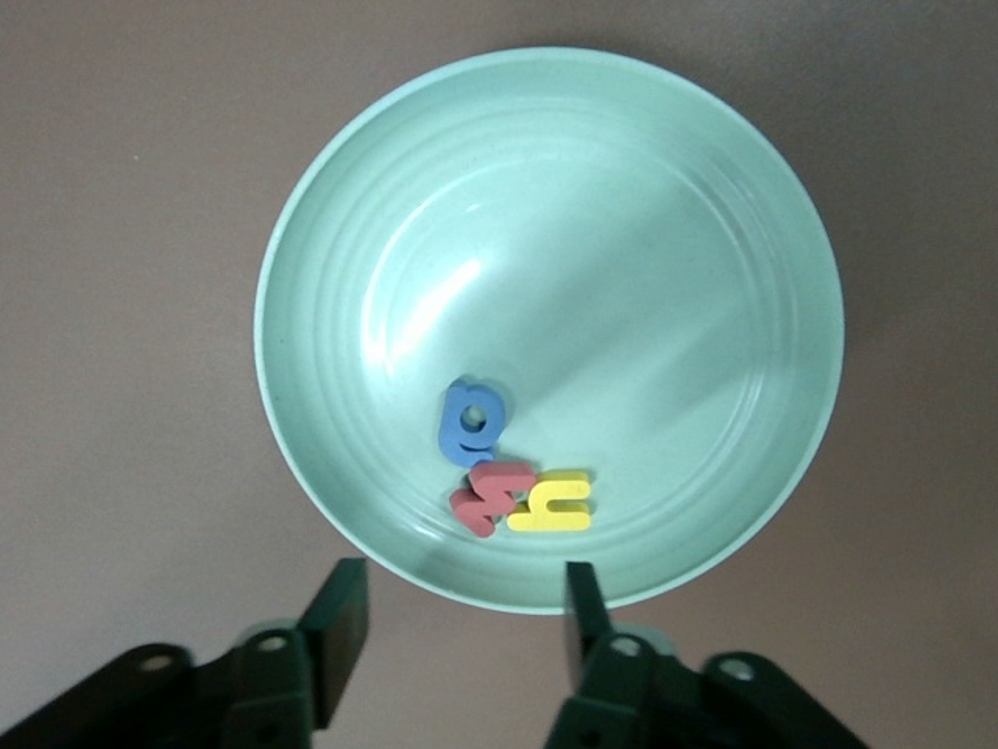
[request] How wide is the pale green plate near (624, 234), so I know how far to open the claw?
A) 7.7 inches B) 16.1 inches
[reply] A
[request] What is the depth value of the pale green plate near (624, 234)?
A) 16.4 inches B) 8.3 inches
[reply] B
